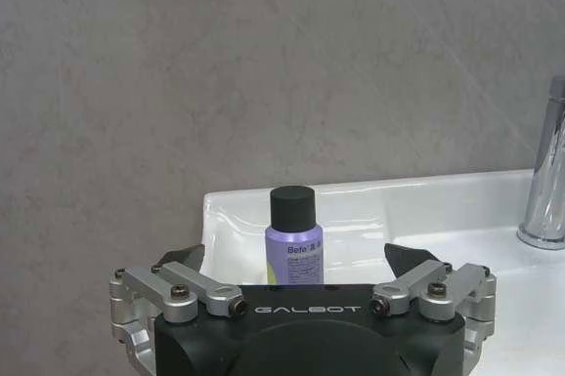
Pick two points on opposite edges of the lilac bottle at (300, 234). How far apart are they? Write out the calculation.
Real size ≈ 4.1 cm
Edges: (266, 234), (322, 234)
Size in the image = 322 - 266 = 56 px
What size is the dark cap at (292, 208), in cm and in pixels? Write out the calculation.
Real size ≈ 3.2 cm
Edges: (271, 208), (314, 208)
Size in the image = 314 - 271 = 43 px
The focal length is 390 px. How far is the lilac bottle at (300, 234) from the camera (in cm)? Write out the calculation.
Depth = focal length · real size / size in the image = 390 · 4.1 / 56 = 28.6 cm
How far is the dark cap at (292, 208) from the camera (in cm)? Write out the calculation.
Depth = focal length · real size / size in the image = 390 · 3.2 / 43 = 29.0 cm
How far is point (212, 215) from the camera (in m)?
0.429
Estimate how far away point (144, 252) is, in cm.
47.3
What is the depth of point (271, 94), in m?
0.444
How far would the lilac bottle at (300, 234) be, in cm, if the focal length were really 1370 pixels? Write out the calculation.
Depth = focal length · real size / size in the image = 1370 · 4.1 / 56 = 100.3 cm
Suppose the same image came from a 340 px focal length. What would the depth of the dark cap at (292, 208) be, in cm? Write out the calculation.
Depth = focal length · real size / size in the image = 340 · 3.2 / 43 = 25.3 cm
